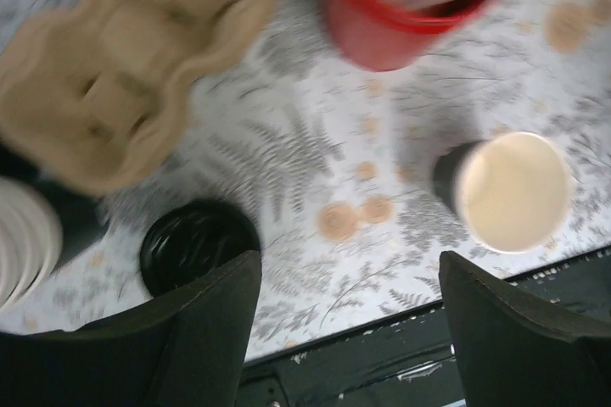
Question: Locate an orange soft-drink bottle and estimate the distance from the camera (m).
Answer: I don't see any orange soft-drink bottle in this image.

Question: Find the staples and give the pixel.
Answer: I don't see any staples in this image.

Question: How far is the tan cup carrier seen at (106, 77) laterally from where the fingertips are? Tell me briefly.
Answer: 0.189m left.

